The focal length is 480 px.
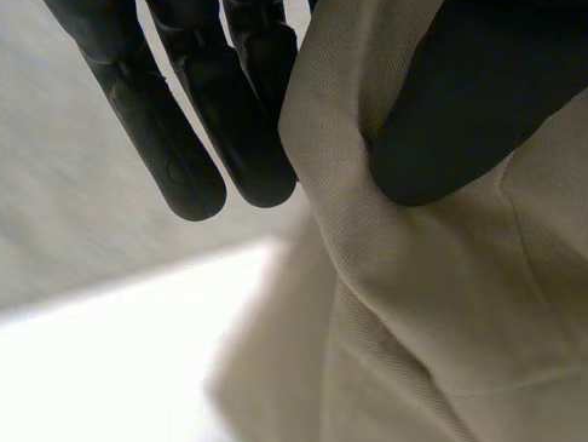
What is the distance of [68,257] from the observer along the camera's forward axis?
611 millimetres

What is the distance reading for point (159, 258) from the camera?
2.262 feet

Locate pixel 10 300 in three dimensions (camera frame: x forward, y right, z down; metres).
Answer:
(0.575, -0.332, 0.093)

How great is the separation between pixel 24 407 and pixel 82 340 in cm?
11.8

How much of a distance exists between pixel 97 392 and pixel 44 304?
0.883 ft

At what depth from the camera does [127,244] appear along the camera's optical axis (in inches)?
25.92

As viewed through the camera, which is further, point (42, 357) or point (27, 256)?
point (27, 256)

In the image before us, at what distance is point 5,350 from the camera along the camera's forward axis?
0.490 m

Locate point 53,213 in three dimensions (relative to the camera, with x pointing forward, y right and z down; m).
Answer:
(0.596, -0.293, -0.009)

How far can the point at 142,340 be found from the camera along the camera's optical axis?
46.4 cm

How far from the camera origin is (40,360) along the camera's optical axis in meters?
0.453

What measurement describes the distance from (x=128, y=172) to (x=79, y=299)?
0.578ft

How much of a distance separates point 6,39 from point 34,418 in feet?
1.389

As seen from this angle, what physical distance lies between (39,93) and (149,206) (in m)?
0.193

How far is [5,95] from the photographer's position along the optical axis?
0.553m

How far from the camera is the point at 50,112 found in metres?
0.584

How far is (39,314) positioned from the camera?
0.591m

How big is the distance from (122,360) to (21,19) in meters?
0.411

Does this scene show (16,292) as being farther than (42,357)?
Yes

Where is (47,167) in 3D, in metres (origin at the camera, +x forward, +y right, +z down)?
(0.588, -0.297, -0.065)
